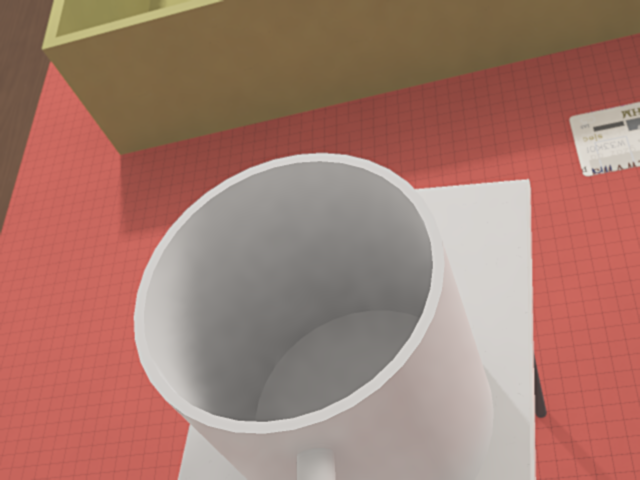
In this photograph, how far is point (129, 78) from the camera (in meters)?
0.652

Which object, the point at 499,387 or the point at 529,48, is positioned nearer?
the point at 499,387

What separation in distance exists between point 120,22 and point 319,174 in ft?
1.325

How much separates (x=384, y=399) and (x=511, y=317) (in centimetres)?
11.5

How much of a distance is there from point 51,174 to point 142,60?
0.155 m

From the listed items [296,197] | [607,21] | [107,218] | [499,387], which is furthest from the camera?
[107,218]

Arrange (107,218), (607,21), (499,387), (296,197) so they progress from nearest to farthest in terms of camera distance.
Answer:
(296,197) < (499,387) < (607,21) < (107,218)

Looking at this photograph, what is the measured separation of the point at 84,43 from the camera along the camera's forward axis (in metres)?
0.624

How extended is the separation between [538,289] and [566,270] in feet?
0.070

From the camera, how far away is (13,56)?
7.236 feet

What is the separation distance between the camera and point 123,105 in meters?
0.674

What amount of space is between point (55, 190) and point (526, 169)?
0.383 metres

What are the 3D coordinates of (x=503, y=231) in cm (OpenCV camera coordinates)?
(7.2, -0.3, 33.8)

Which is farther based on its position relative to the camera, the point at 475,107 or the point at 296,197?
the point at 475,107

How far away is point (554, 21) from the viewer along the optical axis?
2.025 feet

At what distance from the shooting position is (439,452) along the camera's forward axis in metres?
0.253

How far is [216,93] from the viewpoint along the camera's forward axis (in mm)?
666

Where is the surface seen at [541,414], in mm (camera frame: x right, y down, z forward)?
(123, 97, 482)

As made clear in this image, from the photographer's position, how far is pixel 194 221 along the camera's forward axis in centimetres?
26.4

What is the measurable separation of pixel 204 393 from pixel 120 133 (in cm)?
46.3

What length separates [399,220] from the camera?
0.867 ft

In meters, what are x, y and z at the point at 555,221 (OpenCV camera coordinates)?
(0.152, -0.012, 0.558)
